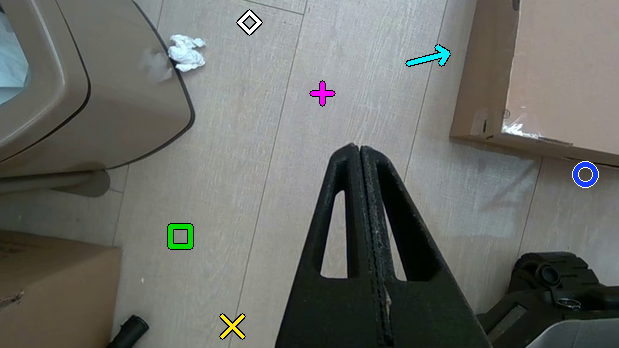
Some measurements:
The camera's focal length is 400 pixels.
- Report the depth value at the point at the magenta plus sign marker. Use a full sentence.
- The camera sees the point at the magenta plus sign marker at a depth of 63.0 centimeters.
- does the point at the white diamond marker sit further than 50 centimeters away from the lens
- yep
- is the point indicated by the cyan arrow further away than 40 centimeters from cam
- yep
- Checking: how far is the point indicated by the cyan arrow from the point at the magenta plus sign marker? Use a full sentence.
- The real-world distance between the point indicated by the cyan arrow and the point at the magenta plus sign marker is approximately 20.9 centimeters.
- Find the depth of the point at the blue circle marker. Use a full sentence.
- The camera's distance to the point at the blue circle marker comes out to 62.5 centimeters.
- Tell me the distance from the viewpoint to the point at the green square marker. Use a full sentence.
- From the viewpoint of this photo, the point at the green square marker is 64.3 centimeters away.
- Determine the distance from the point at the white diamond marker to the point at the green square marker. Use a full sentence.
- distance from the point at the white diamond marker to the point at the green square marker is roughly 35.5 centimeters
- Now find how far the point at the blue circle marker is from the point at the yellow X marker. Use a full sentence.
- A string stretched from the point at the yellow X marker to the point at the blue circle marker would measure 61.9 centimeters.
